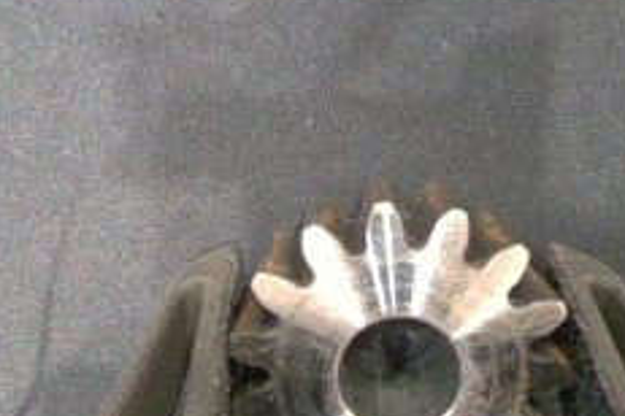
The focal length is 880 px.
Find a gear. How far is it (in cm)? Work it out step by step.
Location: (399, 333)
Opposite edges: (269, 368), (529, 357)
Apparent size = √((529 - 269)² + (368 - 357)²) = 260 px
Actual size ≈ 3.1 cm
Distance = focal length · actual size / apparent size = 880 · 3.1 / 260 = 10.5 cm
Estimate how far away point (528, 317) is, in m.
0.105
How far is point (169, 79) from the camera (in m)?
0.122
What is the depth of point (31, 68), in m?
0.122
